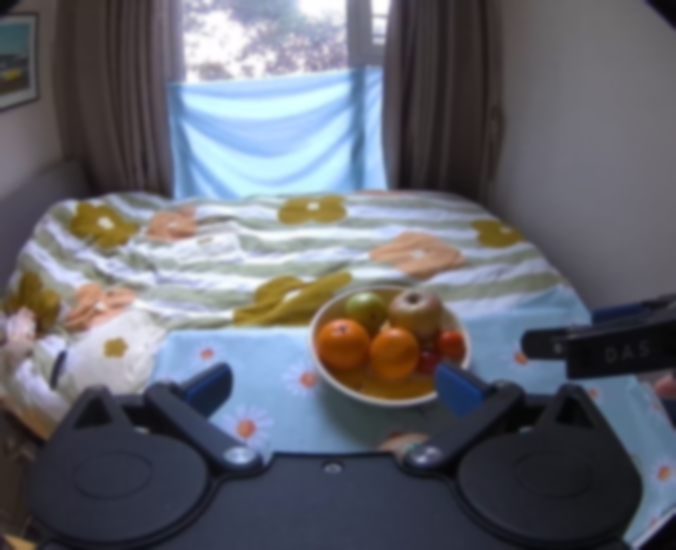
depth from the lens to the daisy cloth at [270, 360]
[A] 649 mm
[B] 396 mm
B
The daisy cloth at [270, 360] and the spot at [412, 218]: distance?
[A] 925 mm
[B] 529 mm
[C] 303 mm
A
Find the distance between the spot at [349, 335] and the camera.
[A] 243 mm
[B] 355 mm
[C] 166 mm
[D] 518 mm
B
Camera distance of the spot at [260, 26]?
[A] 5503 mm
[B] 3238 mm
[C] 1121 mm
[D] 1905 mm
C
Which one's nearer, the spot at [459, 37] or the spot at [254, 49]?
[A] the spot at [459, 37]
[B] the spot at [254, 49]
A
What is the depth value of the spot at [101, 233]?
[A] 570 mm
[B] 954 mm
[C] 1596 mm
B
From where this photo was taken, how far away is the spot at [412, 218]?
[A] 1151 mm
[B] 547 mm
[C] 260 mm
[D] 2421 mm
A
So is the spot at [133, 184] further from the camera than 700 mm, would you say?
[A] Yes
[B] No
A
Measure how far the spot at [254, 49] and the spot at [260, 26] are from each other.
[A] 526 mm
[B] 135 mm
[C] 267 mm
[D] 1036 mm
B
